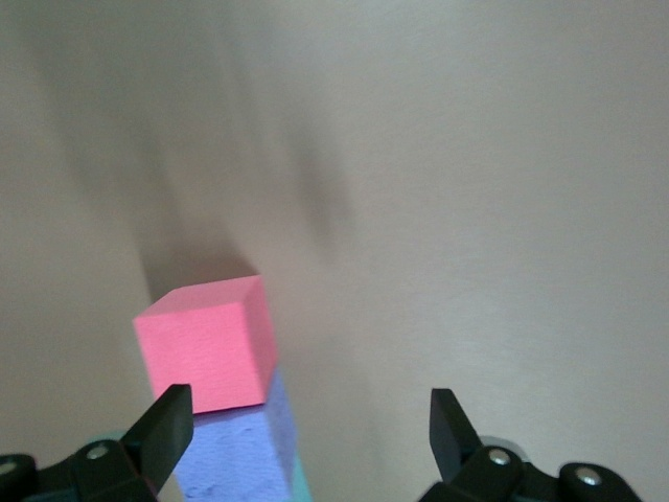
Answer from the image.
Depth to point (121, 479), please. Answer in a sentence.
Point (121, 479) sits about 8.9 centimetres away.

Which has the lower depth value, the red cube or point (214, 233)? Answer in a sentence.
The red cube is in front.

